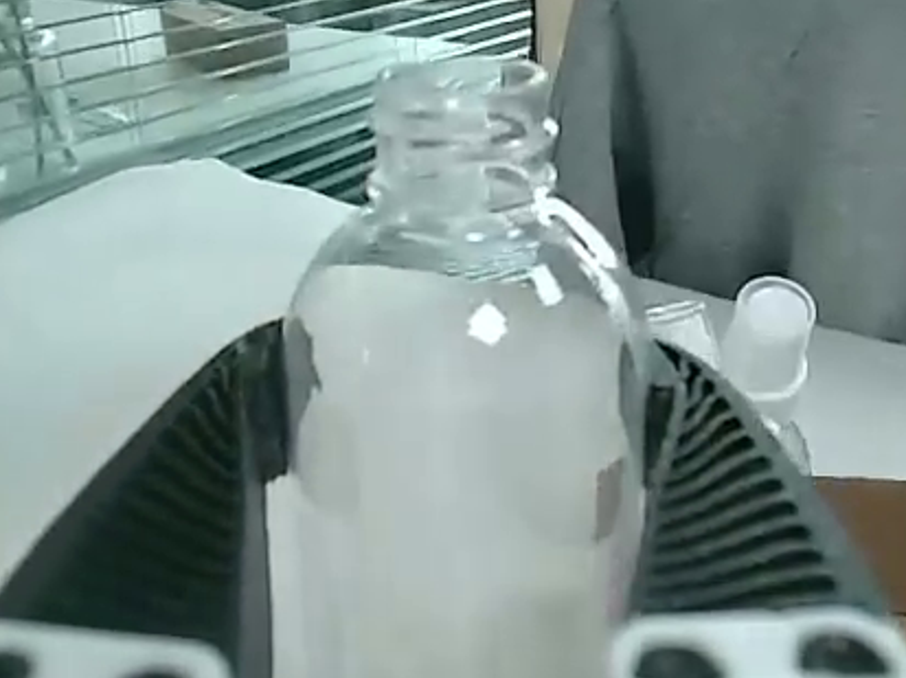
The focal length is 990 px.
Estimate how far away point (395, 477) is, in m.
0.114
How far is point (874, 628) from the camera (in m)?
0.078
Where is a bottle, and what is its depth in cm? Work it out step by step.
Pixel: (468, 347)
Edge pixels: (290, 390), (643, 390)
Size in pixels = 643 - 290 = 353 px
Physical size ≈ 4.3 cm
Distance from the camera = focal length * physical size / size in pixels = 990 * 4.3 / 353 = 12.1 cm
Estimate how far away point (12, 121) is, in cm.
80.6
